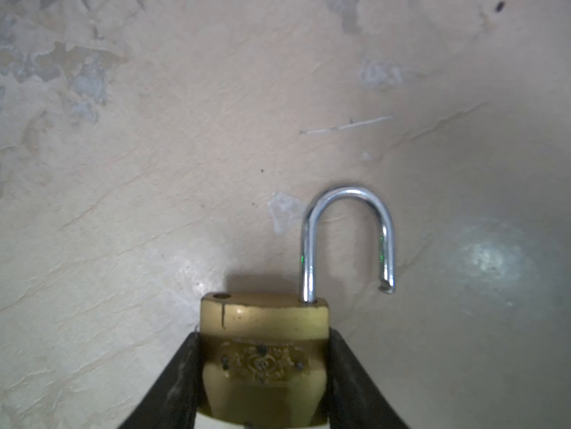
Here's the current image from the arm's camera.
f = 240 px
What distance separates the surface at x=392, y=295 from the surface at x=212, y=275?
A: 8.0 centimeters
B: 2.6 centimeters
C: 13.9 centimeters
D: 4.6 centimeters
A
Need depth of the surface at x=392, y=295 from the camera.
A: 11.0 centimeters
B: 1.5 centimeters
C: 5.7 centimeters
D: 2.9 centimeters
A
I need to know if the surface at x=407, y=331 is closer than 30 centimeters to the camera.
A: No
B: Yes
B
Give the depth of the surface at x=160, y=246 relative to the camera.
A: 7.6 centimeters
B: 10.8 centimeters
B
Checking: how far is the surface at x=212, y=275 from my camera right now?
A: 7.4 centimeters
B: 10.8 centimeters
B
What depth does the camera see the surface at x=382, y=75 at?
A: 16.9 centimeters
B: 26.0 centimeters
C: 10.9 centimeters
C
